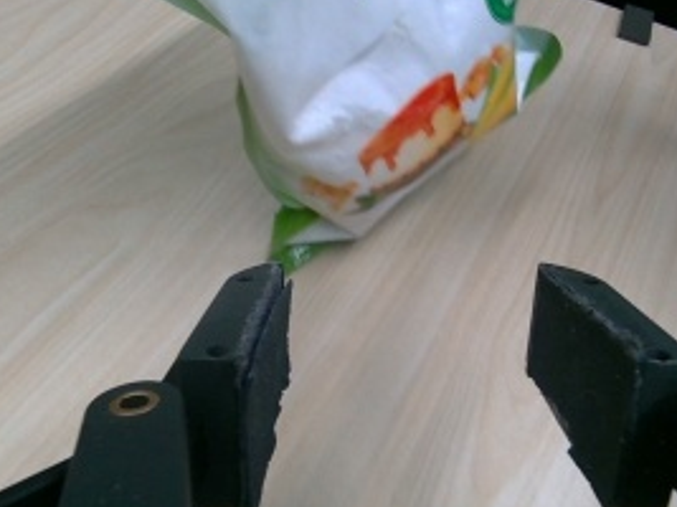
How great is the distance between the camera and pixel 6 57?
0.926 feet

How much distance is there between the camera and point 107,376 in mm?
184

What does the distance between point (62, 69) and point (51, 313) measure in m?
0.143

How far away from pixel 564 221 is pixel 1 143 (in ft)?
0.819

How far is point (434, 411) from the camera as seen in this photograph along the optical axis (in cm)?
18.4

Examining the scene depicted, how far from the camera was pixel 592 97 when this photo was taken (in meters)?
0.304

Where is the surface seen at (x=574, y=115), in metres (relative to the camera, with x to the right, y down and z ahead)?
(0.127, -0.074, 0.292)

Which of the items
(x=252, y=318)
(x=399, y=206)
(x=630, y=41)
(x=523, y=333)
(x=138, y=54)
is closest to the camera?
(x=252, y=318)

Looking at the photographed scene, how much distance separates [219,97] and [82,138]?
0.216ft

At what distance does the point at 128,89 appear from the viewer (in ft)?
0.898

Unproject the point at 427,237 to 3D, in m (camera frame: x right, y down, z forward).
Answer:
(0.038, -0.007, 0.231)

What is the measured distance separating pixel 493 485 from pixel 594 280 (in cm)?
10.5

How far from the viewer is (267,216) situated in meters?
0.232

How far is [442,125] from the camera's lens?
18.9 cm

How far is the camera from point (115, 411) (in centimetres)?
6.6

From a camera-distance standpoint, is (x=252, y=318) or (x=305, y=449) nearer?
(x=252, y=318)

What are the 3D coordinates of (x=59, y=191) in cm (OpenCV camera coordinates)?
(-11.4, -2.5, 23.1)

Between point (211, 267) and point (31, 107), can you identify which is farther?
point (31, 107)

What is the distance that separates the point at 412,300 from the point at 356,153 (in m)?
0.064

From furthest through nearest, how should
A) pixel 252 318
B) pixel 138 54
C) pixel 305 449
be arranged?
pixel 138 54 > pixel 305 449 > pixel 252 318

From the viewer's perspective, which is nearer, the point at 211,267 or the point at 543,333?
the point at 543,333

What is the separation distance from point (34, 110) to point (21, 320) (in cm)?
11.5

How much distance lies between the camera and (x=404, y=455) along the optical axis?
0.174 metres
